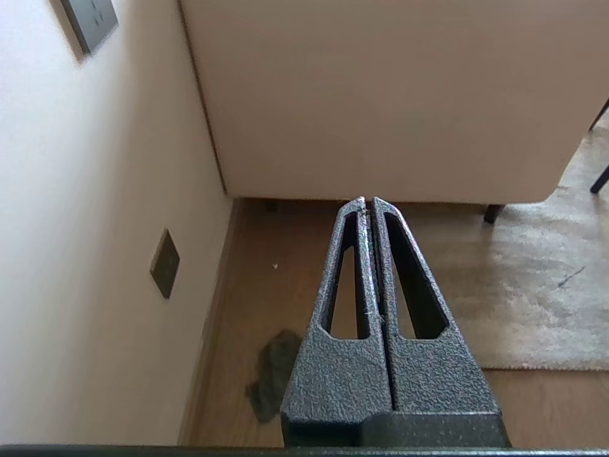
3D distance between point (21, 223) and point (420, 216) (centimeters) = 103.8
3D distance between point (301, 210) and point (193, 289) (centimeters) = 50.6
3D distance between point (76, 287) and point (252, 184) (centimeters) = 63.5
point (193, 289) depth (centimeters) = 83.6
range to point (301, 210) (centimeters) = 126.0
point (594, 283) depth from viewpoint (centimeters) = 104.7
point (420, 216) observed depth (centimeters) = 122.2
